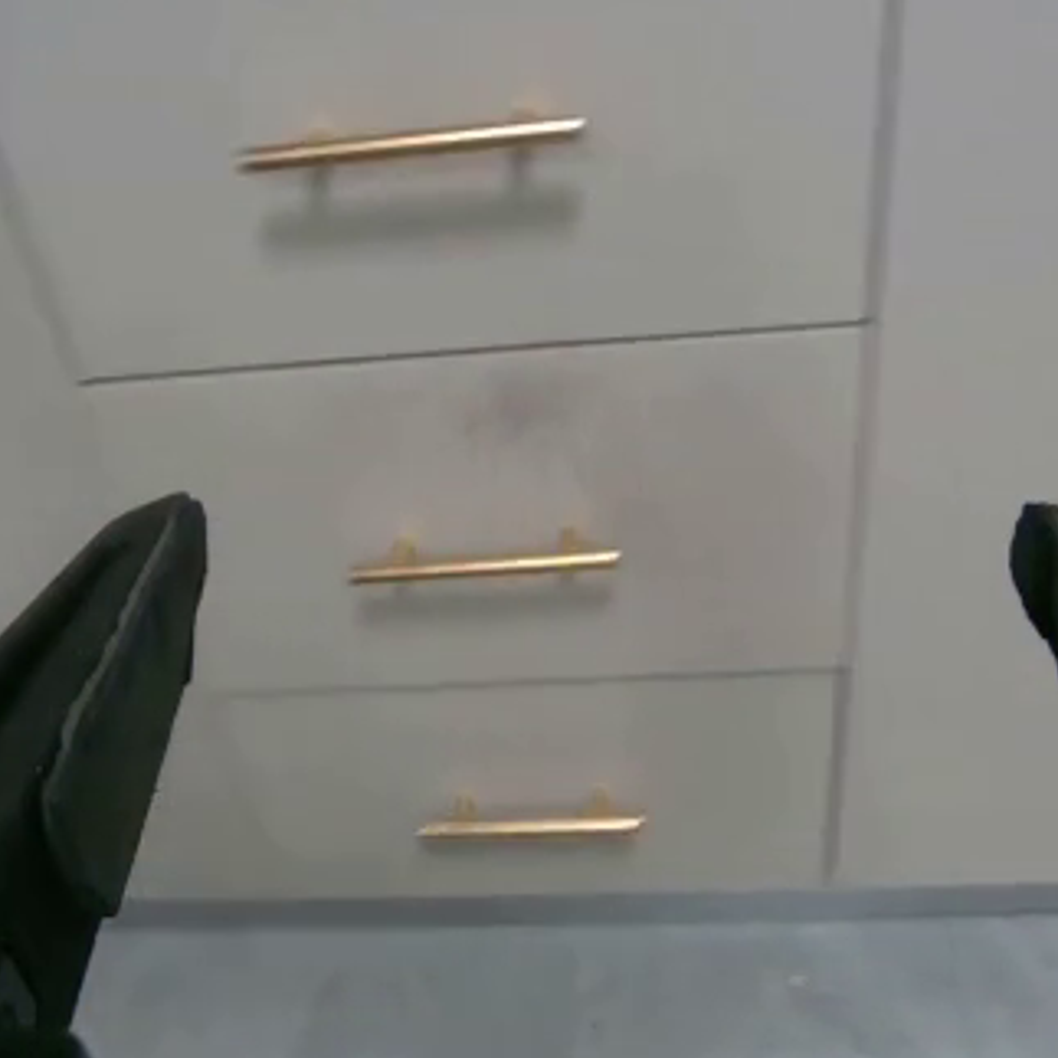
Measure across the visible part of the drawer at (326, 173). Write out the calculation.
True size ≈ 38.0 cm
Edge pixels: (14, 173), (866, 173)
Size in pixels = 866 - 14 = 852 px
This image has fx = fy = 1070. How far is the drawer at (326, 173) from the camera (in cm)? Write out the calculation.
Distance from the camera = focal length × true size / size in pixels = 1070 × 38.0 / 852 = 47.7 cm
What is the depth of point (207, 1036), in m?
0.783
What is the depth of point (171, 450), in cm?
57.1
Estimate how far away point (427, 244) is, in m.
0.496
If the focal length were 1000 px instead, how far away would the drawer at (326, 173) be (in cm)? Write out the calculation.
Distance from the camera = focal length × true size / size in pixels = 1000 × 38.0 / 852 = 44.6 cm
